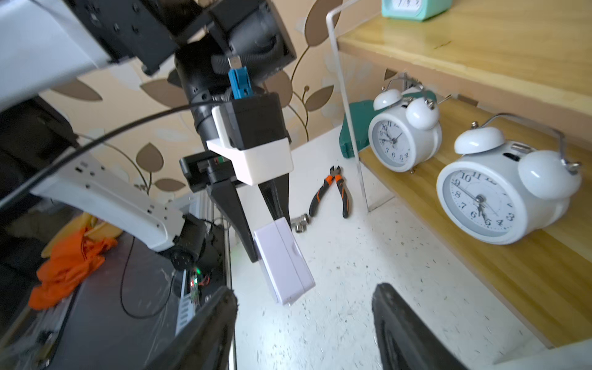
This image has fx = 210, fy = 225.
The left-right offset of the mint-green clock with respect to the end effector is 10.1 centimeters to the right.
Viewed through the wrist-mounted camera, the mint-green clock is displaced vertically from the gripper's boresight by 13.0 centimeters up.
